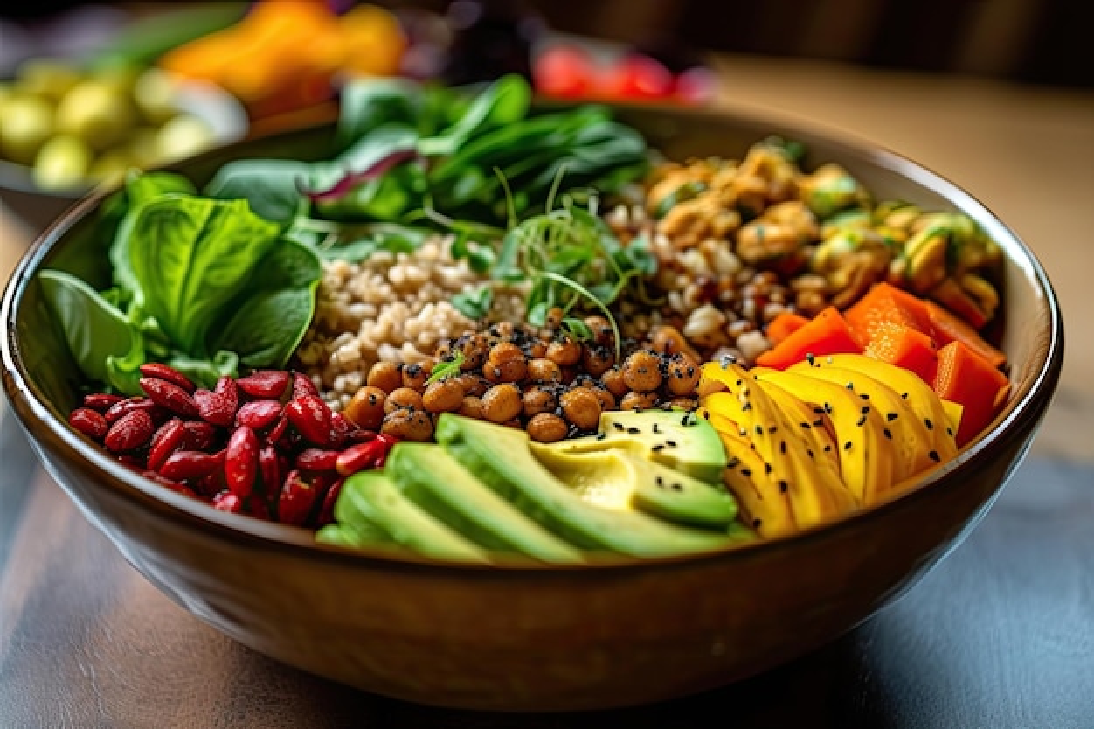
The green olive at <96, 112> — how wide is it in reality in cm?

approximately 2.5 centimetres

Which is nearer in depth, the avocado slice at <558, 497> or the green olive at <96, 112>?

the avocado slice

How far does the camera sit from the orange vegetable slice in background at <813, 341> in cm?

approximately 48.9 centimetres

